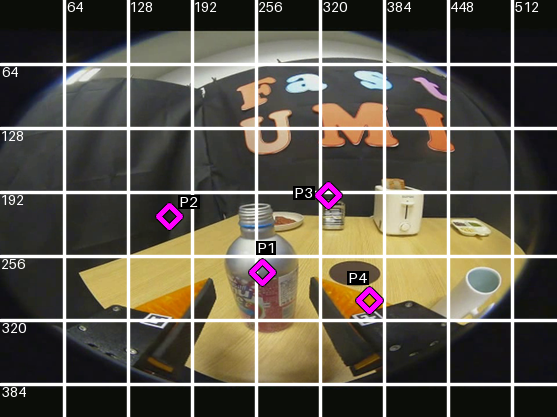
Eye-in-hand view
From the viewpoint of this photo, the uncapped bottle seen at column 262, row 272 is 15.5 cm away.
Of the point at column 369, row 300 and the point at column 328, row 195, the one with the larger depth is the point at column 328, row 195.
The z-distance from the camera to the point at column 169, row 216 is 101.5 cm.
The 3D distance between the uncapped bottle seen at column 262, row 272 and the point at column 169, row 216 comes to 107.6 cm.
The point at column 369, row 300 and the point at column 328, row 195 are 83.5 cm apart.
